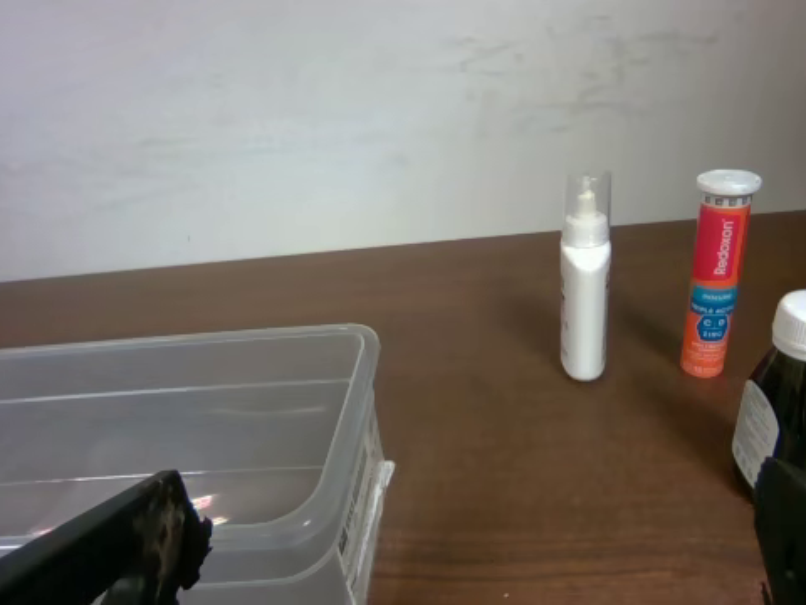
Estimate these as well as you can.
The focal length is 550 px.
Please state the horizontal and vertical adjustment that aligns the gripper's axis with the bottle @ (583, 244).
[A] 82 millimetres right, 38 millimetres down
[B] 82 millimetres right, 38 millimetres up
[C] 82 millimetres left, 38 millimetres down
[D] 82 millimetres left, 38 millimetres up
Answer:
A
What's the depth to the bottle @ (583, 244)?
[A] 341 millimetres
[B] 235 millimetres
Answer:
A
